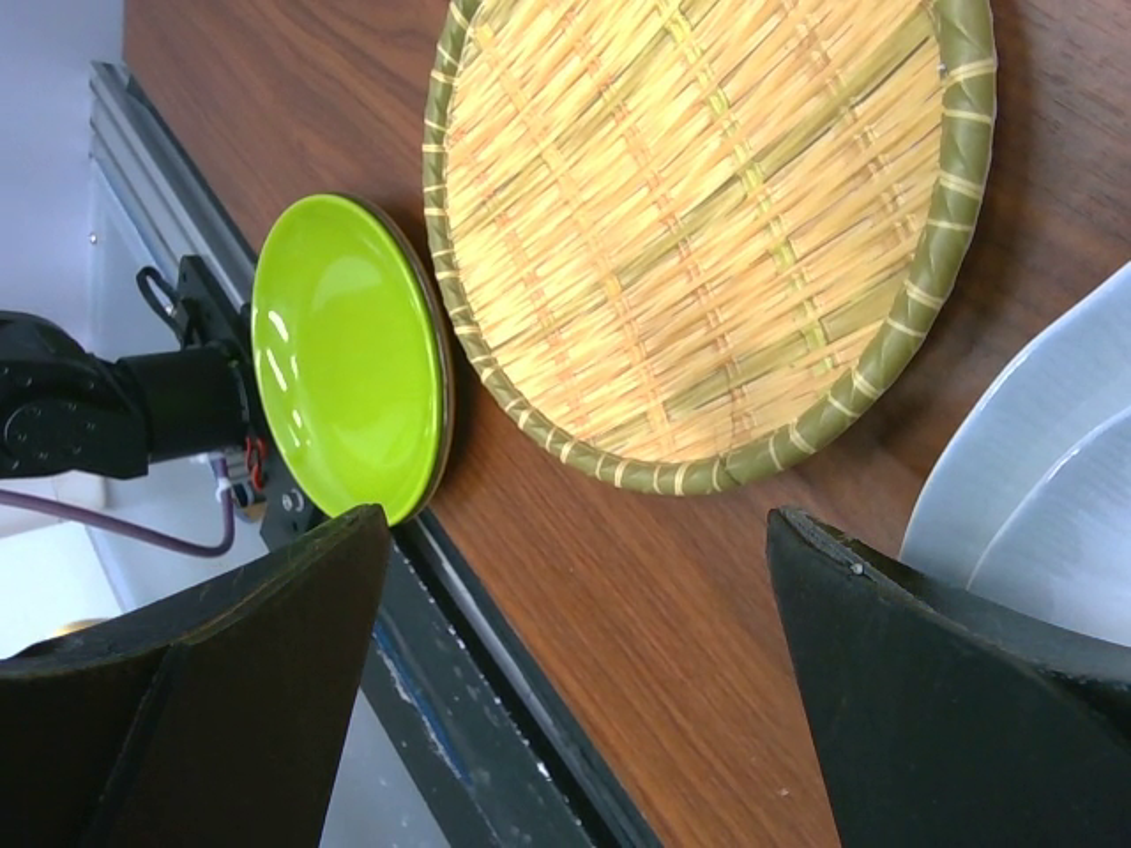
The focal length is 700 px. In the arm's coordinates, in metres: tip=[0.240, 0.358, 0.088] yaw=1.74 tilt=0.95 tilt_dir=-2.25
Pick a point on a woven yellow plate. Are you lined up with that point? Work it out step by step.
Woven yellow plate: pixel (700, 211)
Where the gripper would land if lowered vertically: (710, 469)
Error right in the picture ≈ -0.013 m
Error up in the picture ≈ 0.068 m
Picture right, in the arm's axes = (cos(yaw), sin(yaw)) = (cos(1.74), sin(1.74)) = (-0.168, 0.986)
Picture up, in the arm's axes = (-sin(yaw), cos(yaw)) = (-0.986, -0.168)
Move = error right · picture right + error up · picture up = -0.013 · (-0.168, 0.986) + 0.068 · (-0.986, -0.168) = (-0.065, -0.024) m
Goal = tip + move = (0.240, 0.358) + (-0.065, -0.024) = (0.175, 0.334) m
Distance to move = √((-0.065)² + (-0.024)²) = 0.069 m
Lined up (within 0.02 m)? 0.069 ≥ 0.02, so no
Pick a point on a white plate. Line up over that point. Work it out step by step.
White plate: pixel (1066, 384)
Where the gripper would land if lowered vertically: (710, 469)
Error right in the picture ≈ 0.080 m
Error up in the picture ≈ 0.033 m
Picture right, in the arm's axes = (cos(yaw), sin(yaw)) = (cos(1.74), sin(1.74)) = (-0.168, 0.986)
Picture up, in the arm's axes = (-sin(yaw), cos(yaw)) = (-0.986, -0.168)
Move = error right · picture right + error up · picture up = 0.080 · (-0.168, 0.986) + 0.033 · (-0.986, -0.168) = (-0.046, 0.073) m
Goal = tip + move = (0.240, 0.358) + (-0.046, 0.073) = (0.194, 0.431) m
Distance to move = √((-0.046)² + 0.073²) = 0.086 m
Lined up already (within 0.02 m)? 0.086 ≥ 0.02, so no
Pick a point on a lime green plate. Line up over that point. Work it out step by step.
Lime green plate: pixel (350, 352)
Where the gripper would land if lowered vertically: (710, 469)
Error right in the picture ≈ -0.207 m
Error up in the picture ≈ 0.017 m
Picture right, in the arm's axes = (cos(yaw), sin(yaw)) = (cos(1.74), sin(1.74)) = (-0.168, 0.986)
Picture up, in the arm's axes = (-sin(yaw), cos(yaw)) = (-0.986, -0.168)
Move = error right · picture right + error up · picture up = -0.207 · (-0.168, 0.986) + 0.017 · (-0.986, -0.168) = (0.018, -0.207) m
Goal = tip + move = (0.240, 0.358) + (0.018, -0.207) = (0.258, 0.151) m
Distance to move = √(0.018² + (-0.207)²) = 0.208 m
Lined up already (within 0.02 m)? 0.208 ≥ 0.02, so no
